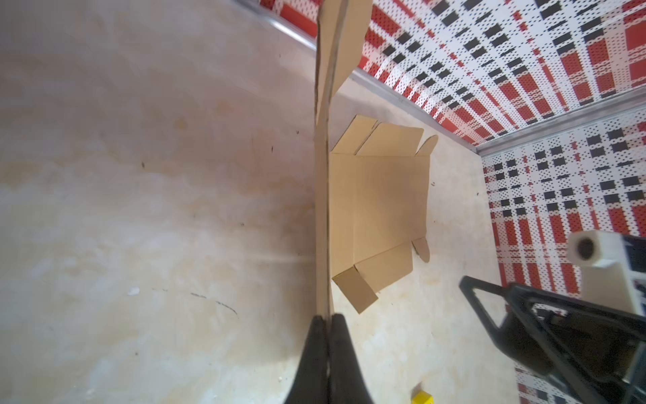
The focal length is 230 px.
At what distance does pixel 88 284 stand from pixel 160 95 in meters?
0.165

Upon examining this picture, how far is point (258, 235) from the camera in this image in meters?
0.256

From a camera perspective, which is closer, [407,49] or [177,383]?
[177,383]

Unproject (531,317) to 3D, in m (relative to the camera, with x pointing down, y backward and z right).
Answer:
(0.084, -0.173, 0.155)

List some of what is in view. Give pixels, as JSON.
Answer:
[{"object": "lifted panel", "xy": [323, 209]}]

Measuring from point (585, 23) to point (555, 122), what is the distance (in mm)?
315

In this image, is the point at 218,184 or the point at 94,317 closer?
the point at 94,317

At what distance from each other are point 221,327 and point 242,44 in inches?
12.09

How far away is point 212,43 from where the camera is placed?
266 mm

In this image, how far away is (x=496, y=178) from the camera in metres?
0.733

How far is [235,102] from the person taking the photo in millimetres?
269

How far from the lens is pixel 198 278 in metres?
0.215

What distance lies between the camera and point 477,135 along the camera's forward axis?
0.693 m

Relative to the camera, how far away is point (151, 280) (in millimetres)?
195

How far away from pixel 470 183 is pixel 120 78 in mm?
731

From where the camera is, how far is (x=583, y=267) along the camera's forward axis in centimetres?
22.6

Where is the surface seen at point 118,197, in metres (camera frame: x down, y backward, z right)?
(-0.002, -0.192, -0.177)

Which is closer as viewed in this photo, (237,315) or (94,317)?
(94,317)
